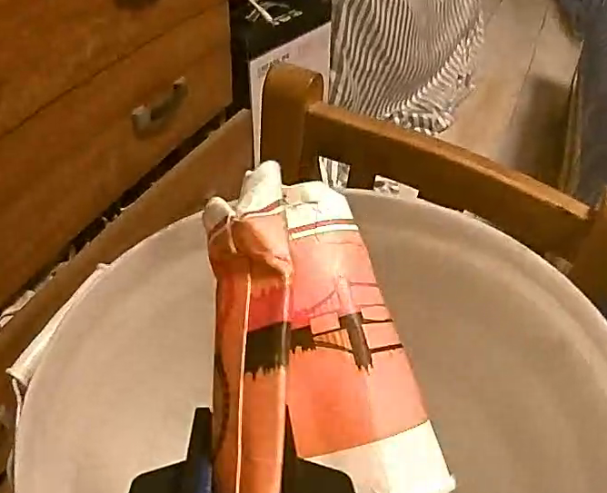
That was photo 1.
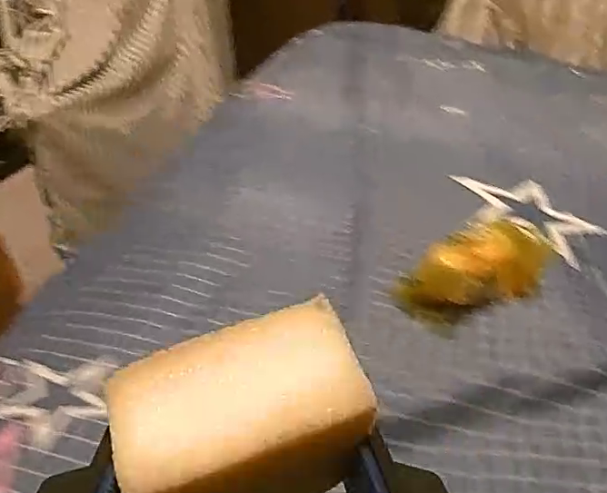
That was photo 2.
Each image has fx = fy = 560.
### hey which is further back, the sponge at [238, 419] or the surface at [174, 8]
surface at [174, 8]

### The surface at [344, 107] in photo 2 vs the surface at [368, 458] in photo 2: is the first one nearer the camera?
no

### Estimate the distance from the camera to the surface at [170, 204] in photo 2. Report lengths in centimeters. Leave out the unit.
44.1

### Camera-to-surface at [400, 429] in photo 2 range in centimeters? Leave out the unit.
24.4

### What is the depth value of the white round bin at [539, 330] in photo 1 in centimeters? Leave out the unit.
23.6

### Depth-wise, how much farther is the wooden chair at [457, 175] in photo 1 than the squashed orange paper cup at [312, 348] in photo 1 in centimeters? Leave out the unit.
19.8

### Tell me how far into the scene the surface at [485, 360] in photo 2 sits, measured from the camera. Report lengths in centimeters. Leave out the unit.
29.8

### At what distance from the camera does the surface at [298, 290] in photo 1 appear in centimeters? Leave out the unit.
12.6

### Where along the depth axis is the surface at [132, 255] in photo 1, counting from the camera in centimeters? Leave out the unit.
22.1

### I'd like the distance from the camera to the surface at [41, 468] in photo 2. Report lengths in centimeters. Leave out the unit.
20.6

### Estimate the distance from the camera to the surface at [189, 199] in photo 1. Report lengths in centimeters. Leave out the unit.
79.9

